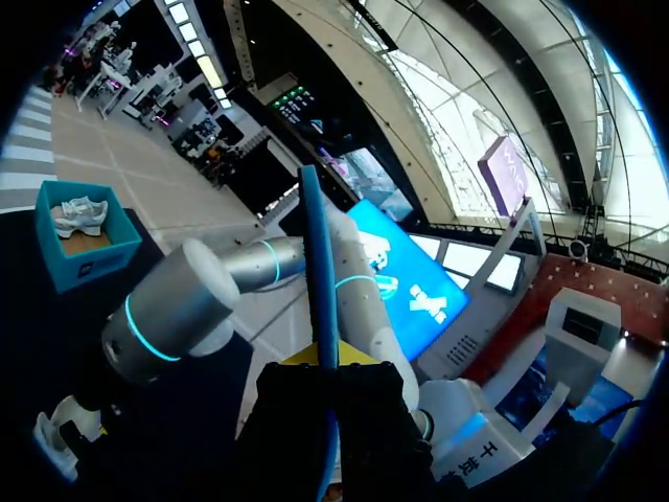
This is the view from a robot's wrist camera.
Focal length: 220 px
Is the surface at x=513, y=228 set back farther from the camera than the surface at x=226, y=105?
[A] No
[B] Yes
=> [A]
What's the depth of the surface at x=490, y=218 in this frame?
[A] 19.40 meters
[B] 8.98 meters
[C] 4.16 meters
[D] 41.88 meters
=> [C]
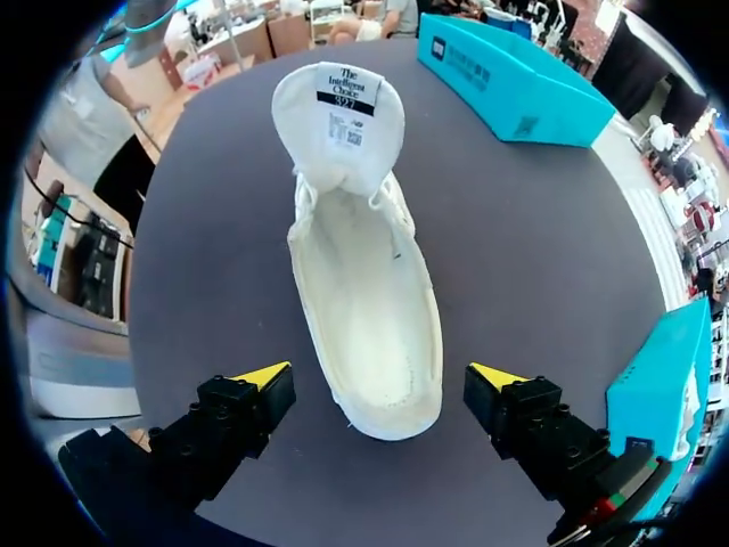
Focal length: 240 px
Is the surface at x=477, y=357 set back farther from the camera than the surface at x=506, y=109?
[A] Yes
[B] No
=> [B]
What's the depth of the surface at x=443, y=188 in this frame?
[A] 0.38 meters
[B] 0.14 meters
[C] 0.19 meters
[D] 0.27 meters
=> [D]
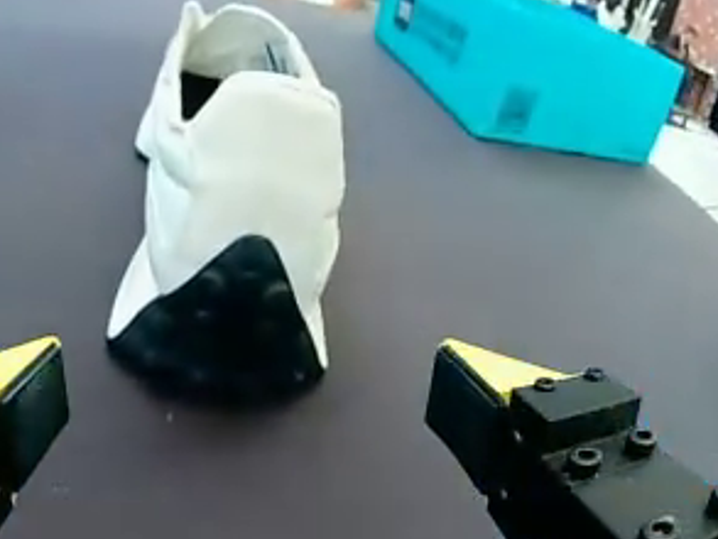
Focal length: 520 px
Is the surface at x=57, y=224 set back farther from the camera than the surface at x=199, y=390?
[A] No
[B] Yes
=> [B]
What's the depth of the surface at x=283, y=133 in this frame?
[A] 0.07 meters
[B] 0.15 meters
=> [B]
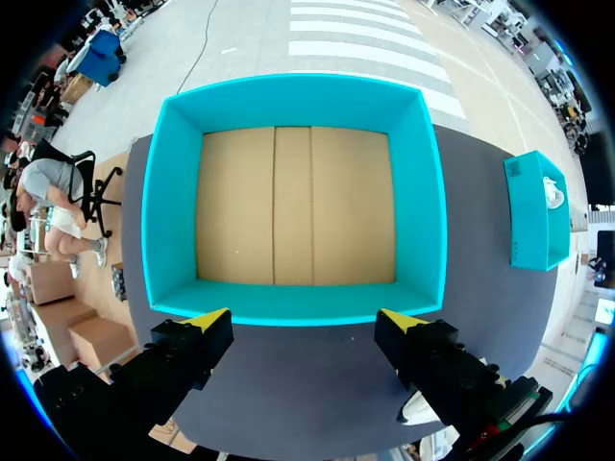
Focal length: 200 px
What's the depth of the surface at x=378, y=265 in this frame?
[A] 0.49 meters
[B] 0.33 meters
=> [B]
